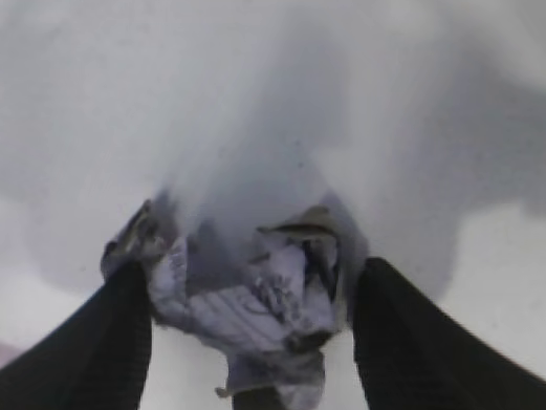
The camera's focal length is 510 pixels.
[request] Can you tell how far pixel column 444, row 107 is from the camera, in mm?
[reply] About 112 mm.
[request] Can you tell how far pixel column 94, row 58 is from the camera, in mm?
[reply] About 110 mm.
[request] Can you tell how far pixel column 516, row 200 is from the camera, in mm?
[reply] About 118 mm.
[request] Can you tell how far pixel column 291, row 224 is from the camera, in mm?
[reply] About 117 mm.
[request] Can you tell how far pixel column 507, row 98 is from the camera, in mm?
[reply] About 111 mm.
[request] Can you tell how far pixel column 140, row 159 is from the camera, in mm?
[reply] About 117 mm.
